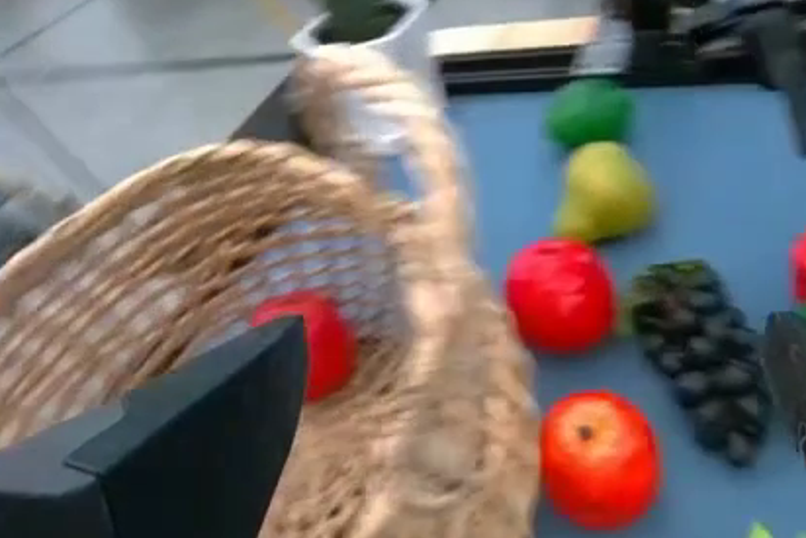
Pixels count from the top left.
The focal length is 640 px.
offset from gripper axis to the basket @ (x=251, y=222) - left 16.3 centimetres / down 8.2 centimetres
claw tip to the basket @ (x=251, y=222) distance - 34.9 centimetres
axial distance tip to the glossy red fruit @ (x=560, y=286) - 30.3 centimetres
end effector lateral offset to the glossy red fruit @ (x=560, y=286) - right 4.4 centimetres
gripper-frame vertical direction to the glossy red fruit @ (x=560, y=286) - down
